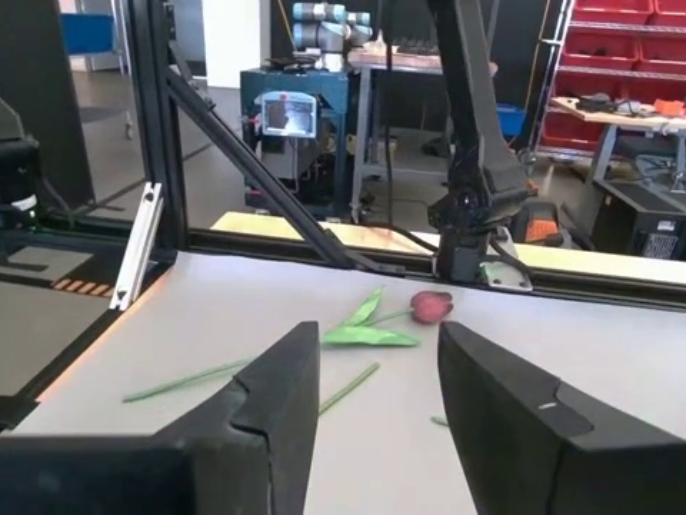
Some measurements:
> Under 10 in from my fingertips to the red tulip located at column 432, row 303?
No.
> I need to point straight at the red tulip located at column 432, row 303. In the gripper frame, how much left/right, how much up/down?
3.5 in right / 6.3 in down.
